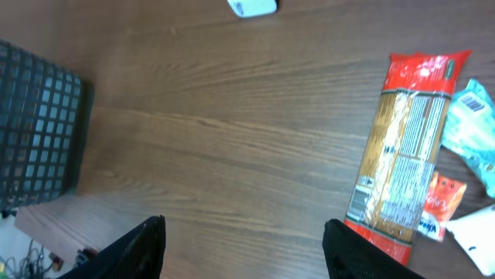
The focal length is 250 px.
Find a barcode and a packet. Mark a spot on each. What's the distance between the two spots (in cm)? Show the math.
Barcode: pixel (468, 99), depth ≈ 30.3 cm
Packet: pixel (447, 189), depth ≈ 29.1 cm
Gap in the image plane ≈ 11.3 cm
Depth gap = 30.3 − 29.1 = 1.2 cm
Straight-line distance = √(gap in the image plane² + depth gap²) = √(11.3² + 1.2²) = 11.4 cm
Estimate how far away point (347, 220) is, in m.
0.34
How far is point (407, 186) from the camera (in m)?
0.30
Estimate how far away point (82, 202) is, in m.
0.67
